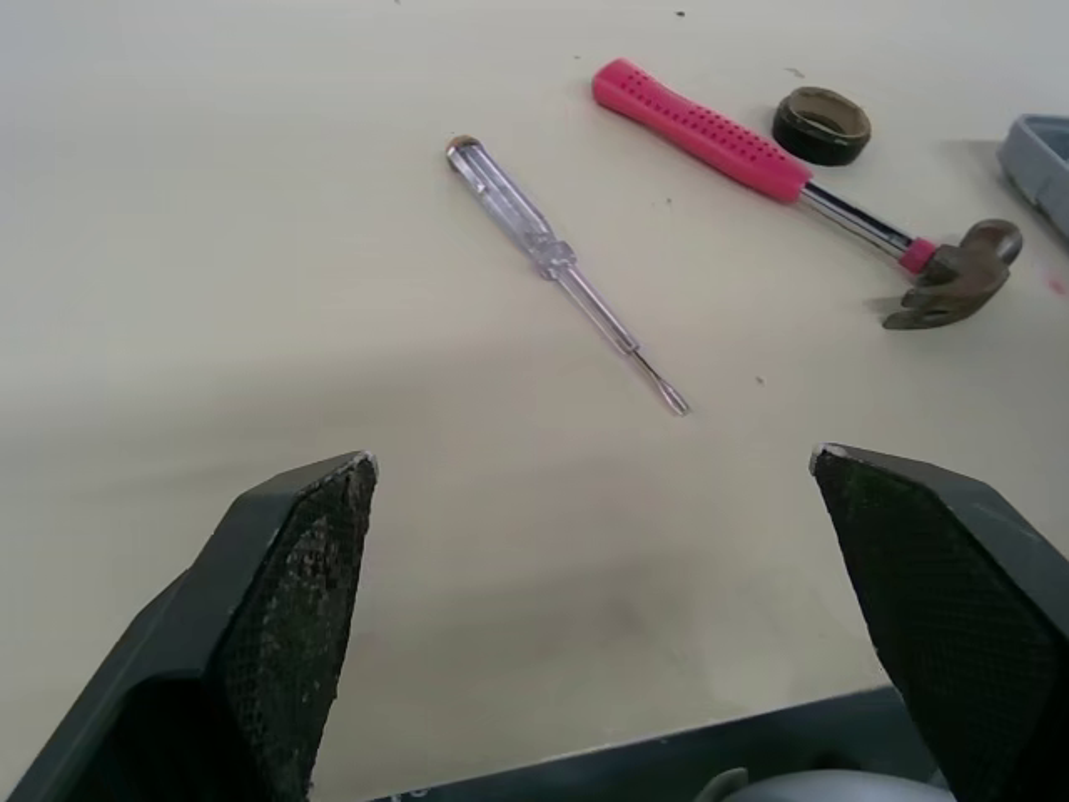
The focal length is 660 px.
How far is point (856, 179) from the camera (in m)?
0.249
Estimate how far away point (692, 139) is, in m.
0.236
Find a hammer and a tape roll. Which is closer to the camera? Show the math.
Hammer: pixel (959, 276), depth ≈ 21.0 cm
Tape roll: pixel (825, 129), depth ≈ 24.5 cm
Depths: 21.0 < 24.5
Answer: hammer
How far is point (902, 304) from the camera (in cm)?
20.8
